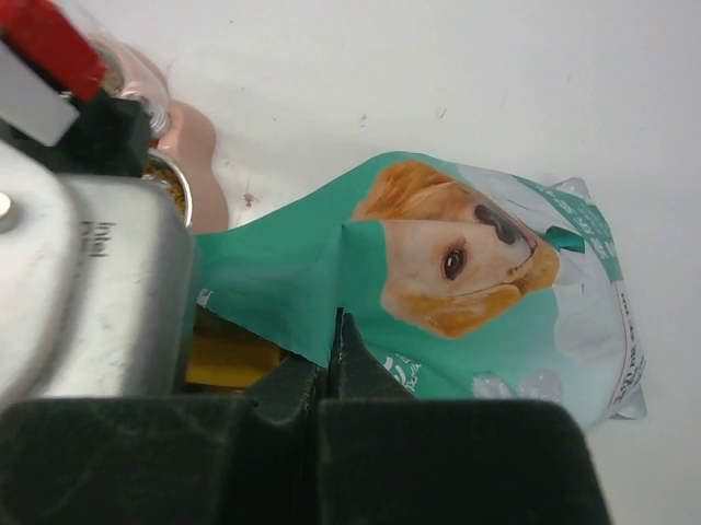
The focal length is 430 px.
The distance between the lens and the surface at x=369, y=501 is twenty-nine millimetres.
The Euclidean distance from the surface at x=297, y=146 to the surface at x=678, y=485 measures five hundred six millimetres.
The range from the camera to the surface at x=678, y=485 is four hundred two millimetres.
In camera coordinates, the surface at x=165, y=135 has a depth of four hundred thirty millimetres.
